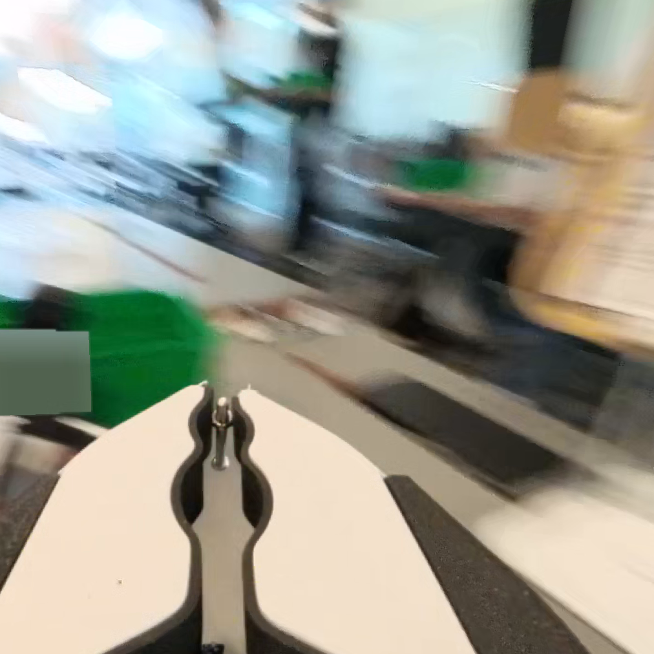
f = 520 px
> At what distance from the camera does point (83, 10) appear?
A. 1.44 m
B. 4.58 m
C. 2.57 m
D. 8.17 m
B
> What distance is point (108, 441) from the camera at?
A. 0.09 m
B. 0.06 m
A
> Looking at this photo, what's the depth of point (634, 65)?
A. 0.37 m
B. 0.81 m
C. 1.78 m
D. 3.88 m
D
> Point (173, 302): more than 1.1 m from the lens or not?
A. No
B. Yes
A
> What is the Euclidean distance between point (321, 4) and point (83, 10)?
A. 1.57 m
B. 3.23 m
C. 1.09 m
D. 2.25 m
D
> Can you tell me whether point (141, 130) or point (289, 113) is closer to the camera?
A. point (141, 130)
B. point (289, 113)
B
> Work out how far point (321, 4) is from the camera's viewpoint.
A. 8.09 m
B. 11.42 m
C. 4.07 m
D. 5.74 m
D
